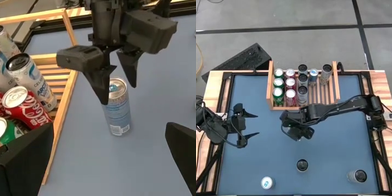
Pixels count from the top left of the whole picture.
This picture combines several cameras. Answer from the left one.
Q1. How far are you from the slim silver-and-blue beverage can at (116, 106)? Measure from the fingertips. (in mm) Number only.
A1. 194

